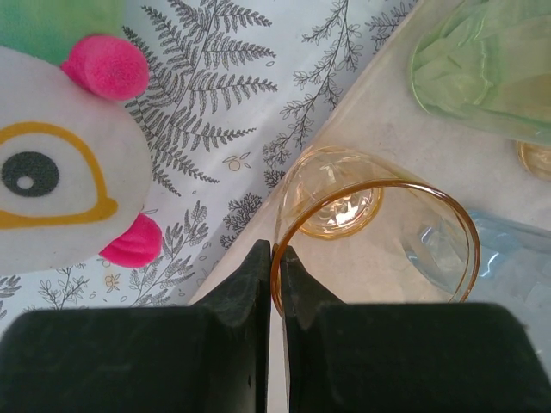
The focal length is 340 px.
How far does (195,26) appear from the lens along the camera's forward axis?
0.661 ft

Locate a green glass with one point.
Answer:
(482, 69)

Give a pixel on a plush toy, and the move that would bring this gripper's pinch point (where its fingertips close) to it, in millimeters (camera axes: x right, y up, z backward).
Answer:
(52, 172), offset (-100, 34, -1)

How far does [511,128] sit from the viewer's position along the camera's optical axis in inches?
4.96

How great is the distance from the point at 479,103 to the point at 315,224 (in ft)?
0.376

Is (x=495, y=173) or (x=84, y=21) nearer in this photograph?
(x=84, y=21)

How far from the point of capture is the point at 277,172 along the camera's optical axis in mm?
226

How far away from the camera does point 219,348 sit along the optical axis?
0.044 metres

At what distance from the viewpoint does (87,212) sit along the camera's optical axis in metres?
0.162

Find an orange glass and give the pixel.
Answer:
[372,245]

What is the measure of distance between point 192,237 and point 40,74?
0.130 meters

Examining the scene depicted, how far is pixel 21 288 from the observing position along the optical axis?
0.252 meters

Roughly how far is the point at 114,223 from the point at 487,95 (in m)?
0.176

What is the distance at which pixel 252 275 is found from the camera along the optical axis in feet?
0.332

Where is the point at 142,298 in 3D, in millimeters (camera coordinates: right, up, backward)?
(-98, -69, -254)

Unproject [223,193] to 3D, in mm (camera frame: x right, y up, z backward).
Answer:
(-33, 10, -231)

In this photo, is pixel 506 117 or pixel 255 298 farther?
pixel 506 117

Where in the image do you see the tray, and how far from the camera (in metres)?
[392, 129], 0.216 metres

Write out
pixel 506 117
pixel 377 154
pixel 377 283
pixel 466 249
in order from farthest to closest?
pixel 377 283 > pixel 377 154 > pixel 466 249 > pixel 506 117

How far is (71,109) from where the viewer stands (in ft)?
0.508
